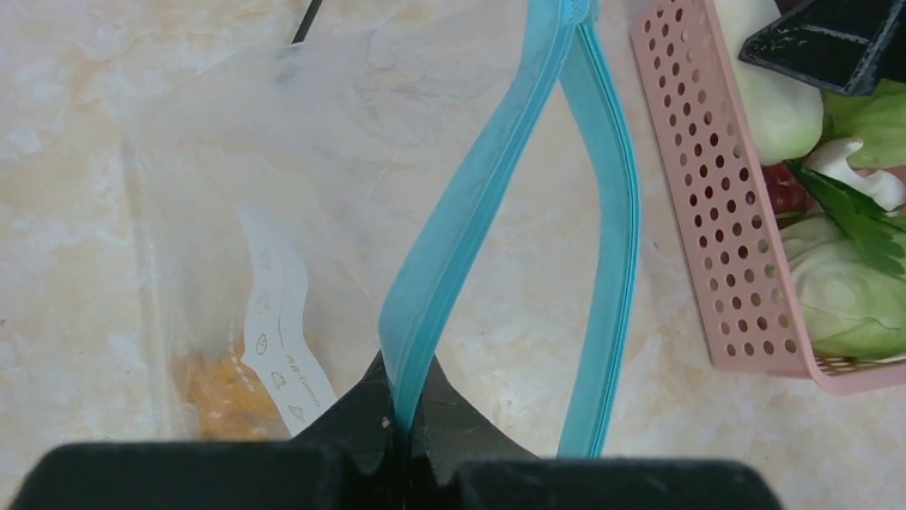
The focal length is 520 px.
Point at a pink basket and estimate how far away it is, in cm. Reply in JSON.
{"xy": [752, 320], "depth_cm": 31.2}
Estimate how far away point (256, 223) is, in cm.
32.7
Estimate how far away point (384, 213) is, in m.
0.338
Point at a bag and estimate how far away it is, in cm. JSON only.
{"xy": [322, 162], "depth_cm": 34.0}
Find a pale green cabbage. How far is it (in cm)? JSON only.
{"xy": [851, 296], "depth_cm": 28.5}
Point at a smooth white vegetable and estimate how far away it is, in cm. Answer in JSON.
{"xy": [784, 110], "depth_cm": 31.0}
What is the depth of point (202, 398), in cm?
30.3
